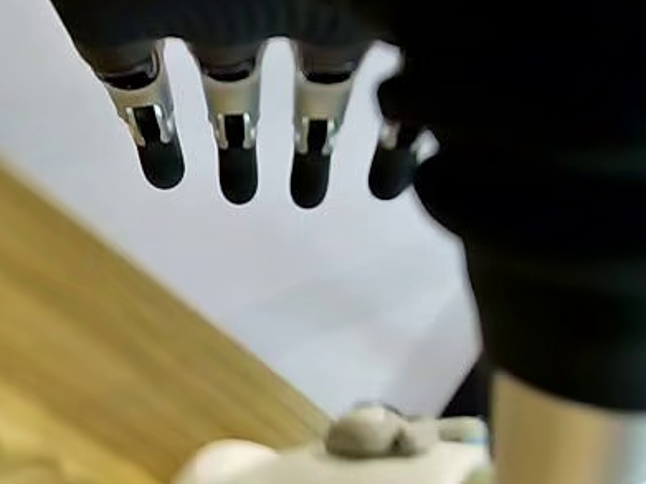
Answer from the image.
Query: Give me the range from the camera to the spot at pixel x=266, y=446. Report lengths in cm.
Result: I'd say 25.8 cm.
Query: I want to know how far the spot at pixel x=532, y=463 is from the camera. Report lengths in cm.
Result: 8.0 cm from the camera.
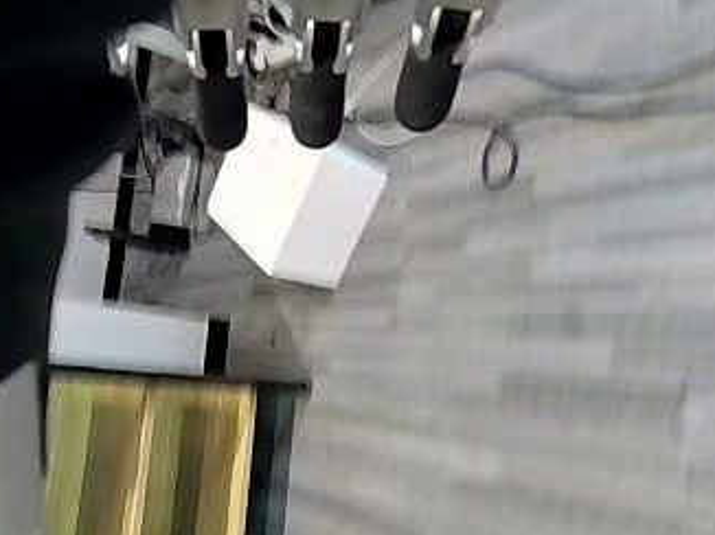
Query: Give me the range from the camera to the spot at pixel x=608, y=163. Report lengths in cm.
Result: I'd say 83.9 cm.
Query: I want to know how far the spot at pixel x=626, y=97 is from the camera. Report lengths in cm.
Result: 83.9 cm from the camera.
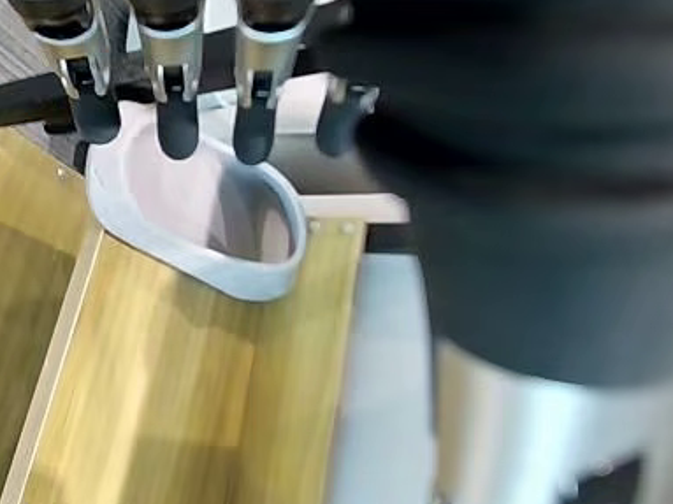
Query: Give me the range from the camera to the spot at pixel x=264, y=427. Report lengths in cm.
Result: I'd say 47.3 cm.
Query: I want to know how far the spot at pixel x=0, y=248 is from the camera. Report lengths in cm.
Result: 43.3 cm from the camera.
